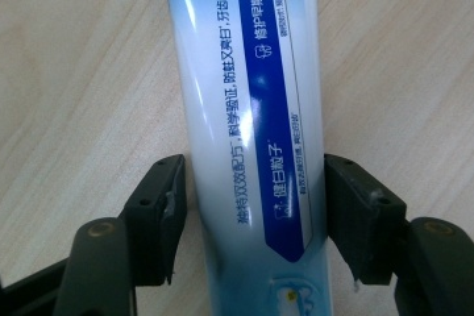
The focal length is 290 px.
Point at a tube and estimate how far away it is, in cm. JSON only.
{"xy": [246, 40], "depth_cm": 7.6}
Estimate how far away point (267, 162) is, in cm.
7.3
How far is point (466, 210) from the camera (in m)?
0.117
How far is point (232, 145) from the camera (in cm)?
7.5
